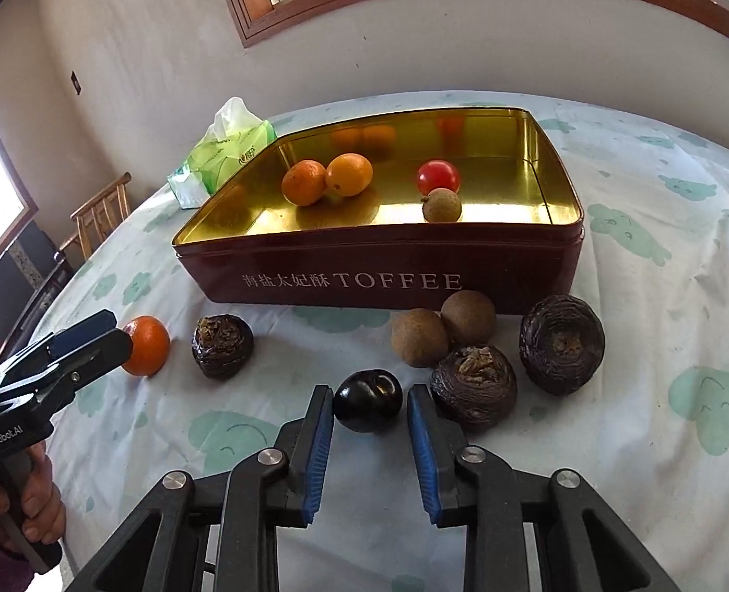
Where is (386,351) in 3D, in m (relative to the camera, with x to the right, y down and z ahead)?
(0.010, 0.026, 0.147)

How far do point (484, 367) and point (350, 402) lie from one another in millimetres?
49

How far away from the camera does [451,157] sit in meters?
0.263

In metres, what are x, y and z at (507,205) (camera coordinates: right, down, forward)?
(0.098, -0.064, 0.201)

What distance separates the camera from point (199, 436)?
0.454ft

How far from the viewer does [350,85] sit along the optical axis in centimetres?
64.8

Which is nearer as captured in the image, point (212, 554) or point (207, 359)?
point (212, 554)

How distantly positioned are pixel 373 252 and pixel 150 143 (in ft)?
5.916

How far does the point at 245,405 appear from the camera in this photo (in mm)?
146

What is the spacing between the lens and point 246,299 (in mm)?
195

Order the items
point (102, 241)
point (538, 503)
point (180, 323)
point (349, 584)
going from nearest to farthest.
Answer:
point (538, 503)
point (349, 584)
point (180, 323)
point (102, 241)

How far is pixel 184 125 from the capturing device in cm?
104.6

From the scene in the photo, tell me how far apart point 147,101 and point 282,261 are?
1.575 meters

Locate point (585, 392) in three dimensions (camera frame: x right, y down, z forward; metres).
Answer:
(0.089, 0.038, 0.103)

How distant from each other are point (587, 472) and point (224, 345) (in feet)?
0.566

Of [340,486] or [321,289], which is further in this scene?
[321,289]

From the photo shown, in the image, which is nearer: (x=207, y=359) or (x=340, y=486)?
(x=340, y=486)

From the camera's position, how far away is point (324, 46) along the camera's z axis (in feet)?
1.926

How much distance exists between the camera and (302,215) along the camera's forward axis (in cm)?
25.7

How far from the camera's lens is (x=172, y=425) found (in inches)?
5.77

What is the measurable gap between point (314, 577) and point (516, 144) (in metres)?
0.314

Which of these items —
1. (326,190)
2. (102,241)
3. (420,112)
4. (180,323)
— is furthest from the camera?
(102,241)

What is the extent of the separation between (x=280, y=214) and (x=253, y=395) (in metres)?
0.171
